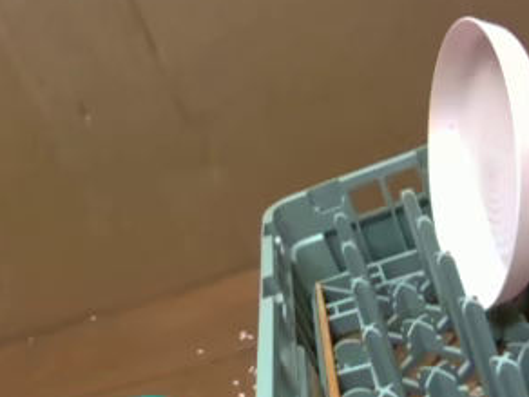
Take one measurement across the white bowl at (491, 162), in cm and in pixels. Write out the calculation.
Physical size ≈ 15.6 cm
Edge pixels: (490, 24), (490, 305)
Size in pixels = 305 − 24 = 281 px
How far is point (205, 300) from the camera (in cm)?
63.9
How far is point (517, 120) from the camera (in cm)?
28.1
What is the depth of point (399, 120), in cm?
56.5
